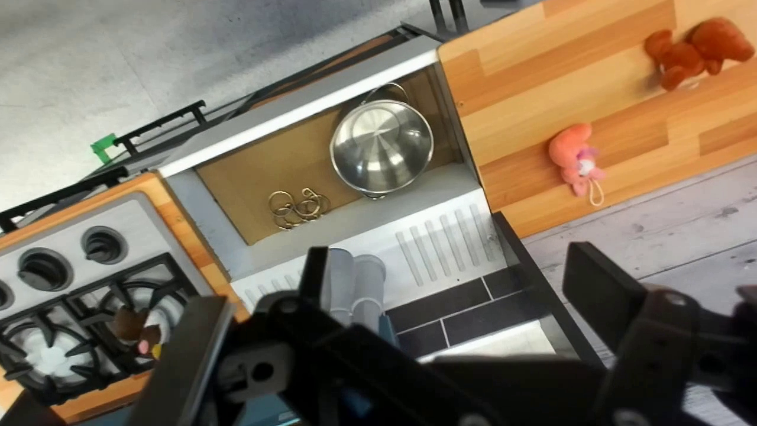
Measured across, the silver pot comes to 12 centimeters.
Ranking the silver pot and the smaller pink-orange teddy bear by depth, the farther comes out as the silver pot.
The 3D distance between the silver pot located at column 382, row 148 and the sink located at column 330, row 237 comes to 13 centimeters.
